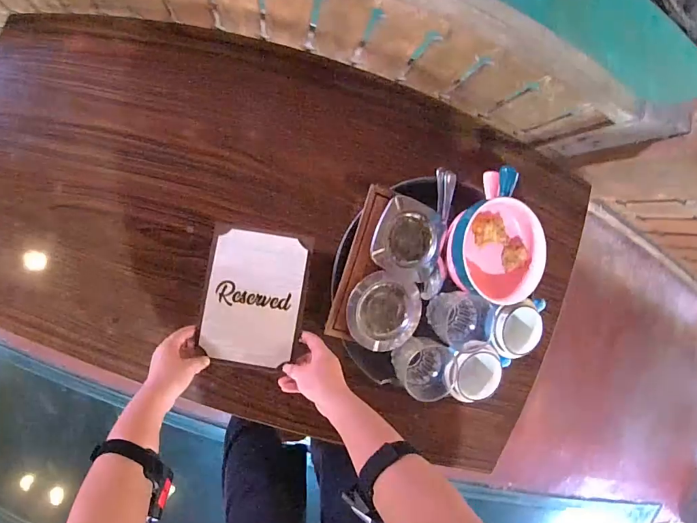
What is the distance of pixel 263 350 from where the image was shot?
0.559 meters

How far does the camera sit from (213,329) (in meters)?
0.546

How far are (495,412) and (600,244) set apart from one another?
791mm

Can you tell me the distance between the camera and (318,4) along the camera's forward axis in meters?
0.558

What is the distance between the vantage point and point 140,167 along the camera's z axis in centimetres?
58.6

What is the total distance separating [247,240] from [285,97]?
0.780 ft

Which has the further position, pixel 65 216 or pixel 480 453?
pixel 480 453

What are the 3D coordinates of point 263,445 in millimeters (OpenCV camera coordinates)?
(-186, 415, 867)

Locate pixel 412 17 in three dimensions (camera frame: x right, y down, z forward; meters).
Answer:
(0.104, -0.358, 0.534)

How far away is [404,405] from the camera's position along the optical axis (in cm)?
65.9

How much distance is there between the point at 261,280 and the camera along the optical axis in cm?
56.9

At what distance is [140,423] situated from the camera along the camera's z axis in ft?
1.245

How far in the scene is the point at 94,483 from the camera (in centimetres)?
28.8

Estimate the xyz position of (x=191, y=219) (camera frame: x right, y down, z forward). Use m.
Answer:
(-0.236, -0.069, 0.604)

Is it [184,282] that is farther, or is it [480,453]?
[480,453]

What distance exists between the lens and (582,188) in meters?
0.733

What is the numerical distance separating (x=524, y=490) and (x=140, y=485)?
4.260 ft

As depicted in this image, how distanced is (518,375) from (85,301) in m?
0.758

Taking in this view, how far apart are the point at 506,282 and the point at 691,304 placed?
1.430m

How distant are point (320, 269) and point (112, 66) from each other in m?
0.497
